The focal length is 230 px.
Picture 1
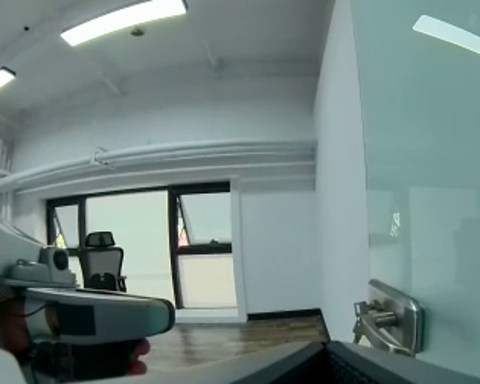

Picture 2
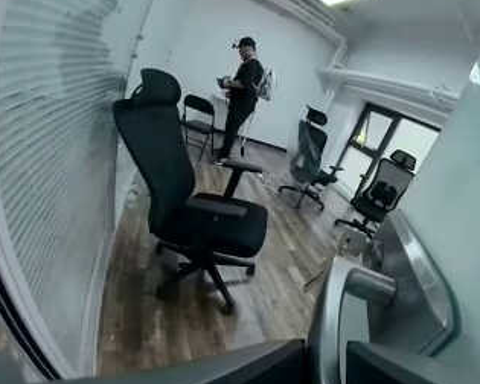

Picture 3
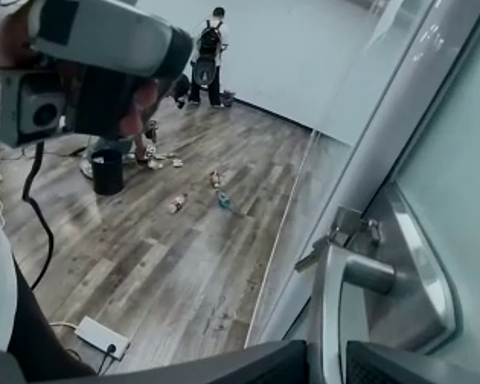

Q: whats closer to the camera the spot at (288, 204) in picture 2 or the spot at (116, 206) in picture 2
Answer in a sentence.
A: Of the spot at (288, 204) in picture 2 and the spot at (116, 206) in picture 2, nearest the camera position is the spot at (116, 206) in picture 2.
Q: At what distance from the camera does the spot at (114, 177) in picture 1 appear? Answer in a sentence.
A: The spot at (114, 177) in picture 1 is at a depth of 3.14 m.
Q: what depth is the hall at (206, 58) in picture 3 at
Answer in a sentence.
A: Along the camera's viewing axis, the hall at (206, 58) in picture 3 is 3.50 m out.
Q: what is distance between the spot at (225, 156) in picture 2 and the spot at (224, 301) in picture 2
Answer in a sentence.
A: distance from the spot at (225, 156) in picture 2 to the spot at (224, 301) in picture 2 is roughly 2.30 m
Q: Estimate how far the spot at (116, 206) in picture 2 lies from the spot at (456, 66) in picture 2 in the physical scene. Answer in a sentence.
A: The spot at (456, 66) in picture 2 and the spot at (116, 206) in picture 2 are 3.76 m apart.
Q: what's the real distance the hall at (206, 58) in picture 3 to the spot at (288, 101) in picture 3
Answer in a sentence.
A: The hall at (206, 58) in picture 3 and the spot at (288, 101) in picture 3 are 1.47 m apart.
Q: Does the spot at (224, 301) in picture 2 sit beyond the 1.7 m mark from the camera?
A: no
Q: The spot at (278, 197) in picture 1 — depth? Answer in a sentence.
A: The distance from the camera to the spot at (278, 197) in picture 1 is 2.60 m.
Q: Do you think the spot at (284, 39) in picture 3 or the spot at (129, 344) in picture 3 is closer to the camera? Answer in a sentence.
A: Of the spot at (284, 39) in picture 3 and the spot at (129, 344) in picture 3, nearest the camera position is the spot at (129, 344) in picture 3.
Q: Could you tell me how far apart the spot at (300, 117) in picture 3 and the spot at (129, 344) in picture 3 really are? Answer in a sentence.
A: The distance separating the spot at (300, 117) in picture 3 and the spot at (129, 344) in picture 3 is roughly 3.86 m.
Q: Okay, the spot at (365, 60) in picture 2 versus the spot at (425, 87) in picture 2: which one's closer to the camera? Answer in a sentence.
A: When the spot at (365, 60) in picture 2 and the spot at (425, 87) in picture 2 are compared by distance to the camera, the closer is the spot at (425, 87) in picture 2.
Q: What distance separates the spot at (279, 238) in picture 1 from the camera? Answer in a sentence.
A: The spot at (279, 238) in picture 1 lies at roughly 2.54 m from the camera.
